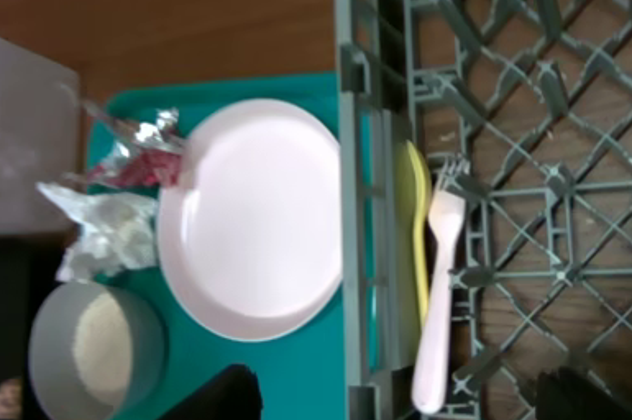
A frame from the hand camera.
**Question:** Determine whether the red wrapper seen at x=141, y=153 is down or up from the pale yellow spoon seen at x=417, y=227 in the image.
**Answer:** up

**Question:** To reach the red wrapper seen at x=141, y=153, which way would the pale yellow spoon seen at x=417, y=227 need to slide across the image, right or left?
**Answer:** left

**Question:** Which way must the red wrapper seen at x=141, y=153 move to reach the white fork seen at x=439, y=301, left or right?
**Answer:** right

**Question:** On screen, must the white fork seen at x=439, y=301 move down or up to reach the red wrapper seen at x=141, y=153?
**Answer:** up

